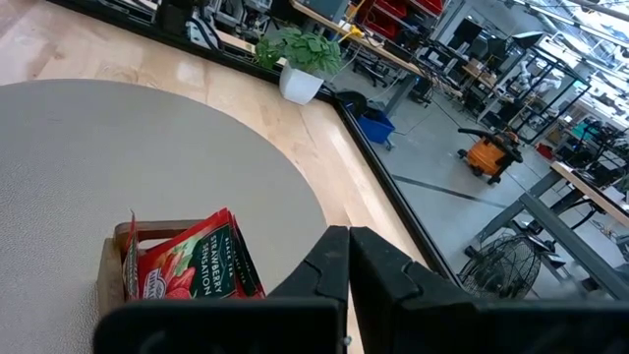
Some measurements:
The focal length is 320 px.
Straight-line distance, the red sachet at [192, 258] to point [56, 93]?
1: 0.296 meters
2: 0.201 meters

1: 0.296 meters

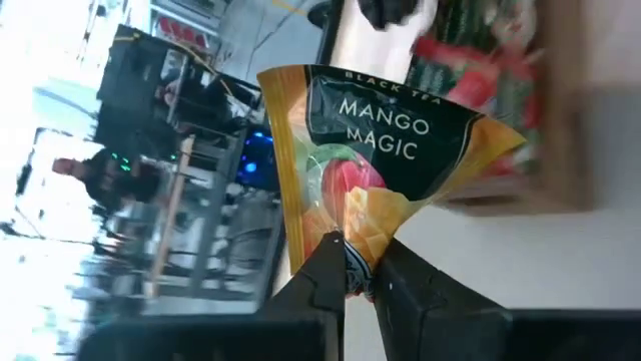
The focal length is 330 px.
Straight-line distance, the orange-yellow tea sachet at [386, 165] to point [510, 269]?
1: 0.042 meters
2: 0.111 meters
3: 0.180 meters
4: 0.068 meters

3: 0.180 meters

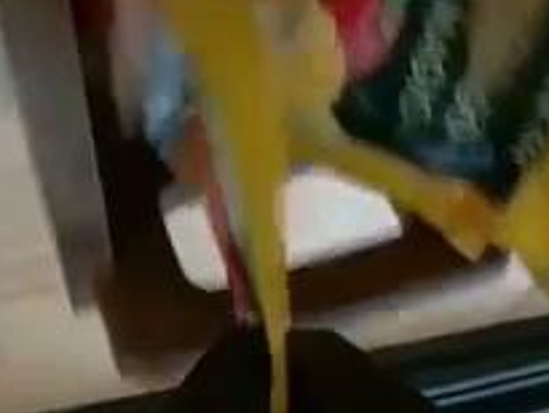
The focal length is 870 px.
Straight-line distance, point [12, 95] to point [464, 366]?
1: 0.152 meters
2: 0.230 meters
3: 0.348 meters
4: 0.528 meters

2: 0.230 meters

